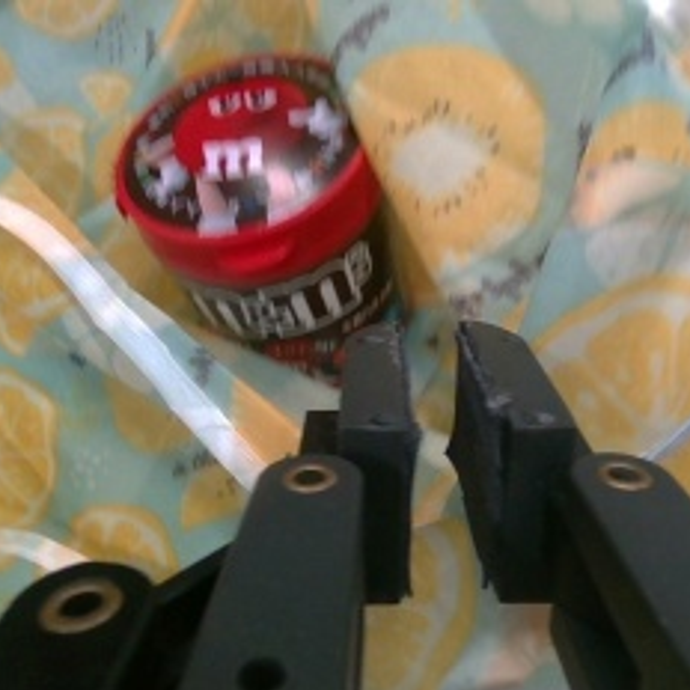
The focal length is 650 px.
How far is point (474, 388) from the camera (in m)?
0.09
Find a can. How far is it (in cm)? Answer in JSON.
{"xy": [254, 203], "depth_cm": 14.0}
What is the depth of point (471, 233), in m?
0.14
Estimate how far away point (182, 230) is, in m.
0.14
